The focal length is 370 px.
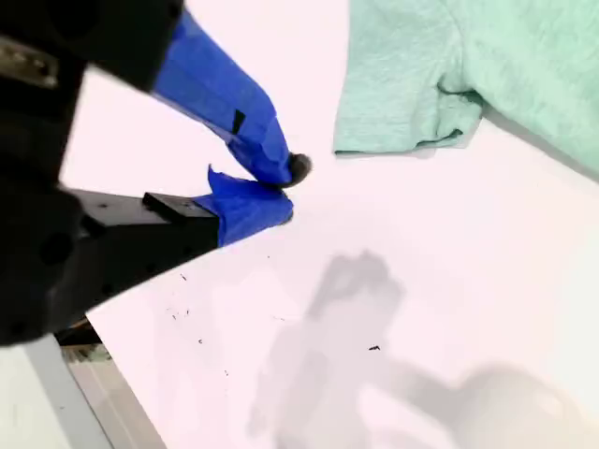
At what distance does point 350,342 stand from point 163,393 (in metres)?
0.135

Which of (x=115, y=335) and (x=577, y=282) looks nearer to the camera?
(x=577, y=282)

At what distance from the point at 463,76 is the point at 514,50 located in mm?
17

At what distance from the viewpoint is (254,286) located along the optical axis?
19.6 cm

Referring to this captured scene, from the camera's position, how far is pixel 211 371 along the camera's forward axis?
0.684 ft

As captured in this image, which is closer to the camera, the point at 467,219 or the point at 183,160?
the point at 467,219

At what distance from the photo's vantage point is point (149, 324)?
23.8 centimetres

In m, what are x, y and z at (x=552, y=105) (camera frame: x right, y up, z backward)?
(0.085, 0.042, -0.124)

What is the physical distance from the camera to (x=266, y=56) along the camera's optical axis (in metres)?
0.193

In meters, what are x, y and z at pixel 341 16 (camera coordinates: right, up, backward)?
(0.018, 0.098, -0.167)

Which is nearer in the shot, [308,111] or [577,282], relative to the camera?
[577,282]

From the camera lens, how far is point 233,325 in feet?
0.662

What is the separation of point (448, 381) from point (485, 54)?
0.124 metres

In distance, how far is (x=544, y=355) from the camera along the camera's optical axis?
0.418ft

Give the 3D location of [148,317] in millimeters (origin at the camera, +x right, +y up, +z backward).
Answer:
(-100, -57, -238)

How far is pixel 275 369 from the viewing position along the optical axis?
0.612 feet

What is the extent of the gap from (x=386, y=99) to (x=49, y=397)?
321 millimetres

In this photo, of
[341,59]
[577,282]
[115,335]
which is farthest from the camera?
[115,335]

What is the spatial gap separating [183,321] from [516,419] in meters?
0.174

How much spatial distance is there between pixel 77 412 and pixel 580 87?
36.8 centimetres

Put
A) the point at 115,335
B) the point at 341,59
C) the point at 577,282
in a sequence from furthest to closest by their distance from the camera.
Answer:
the point at 115,335
the point at 341,59
the point at 577,282

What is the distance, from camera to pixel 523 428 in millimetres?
130

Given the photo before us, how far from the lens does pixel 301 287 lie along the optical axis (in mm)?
180
